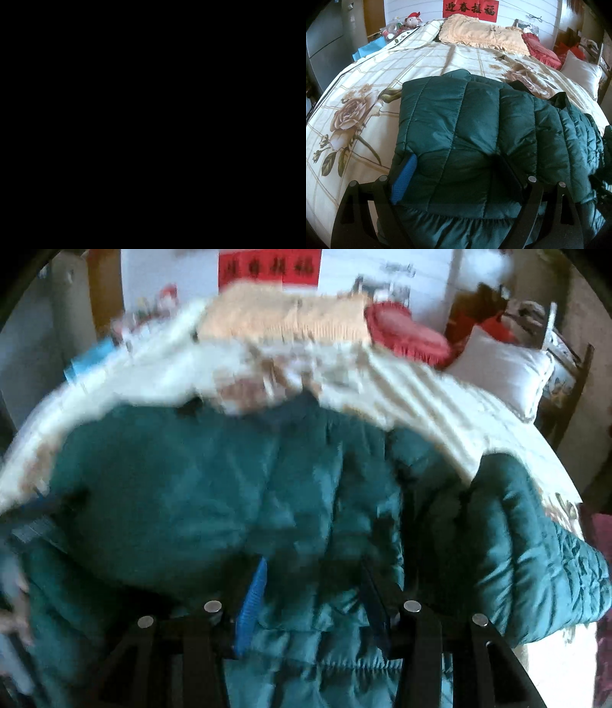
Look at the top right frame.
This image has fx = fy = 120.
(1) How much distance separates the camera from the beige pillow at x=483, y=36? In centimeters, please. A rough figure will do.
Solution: 61
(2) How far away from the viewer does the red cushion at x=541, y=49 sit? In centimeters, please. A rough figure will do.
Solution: 57
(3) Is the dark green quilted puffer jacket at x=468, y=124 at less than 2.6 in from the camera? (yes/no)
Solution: no
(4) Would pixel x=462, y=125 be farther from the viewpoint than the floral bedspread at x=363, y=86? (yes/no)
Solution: no
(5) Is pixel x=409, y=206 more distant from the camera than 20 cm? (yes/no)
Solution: no
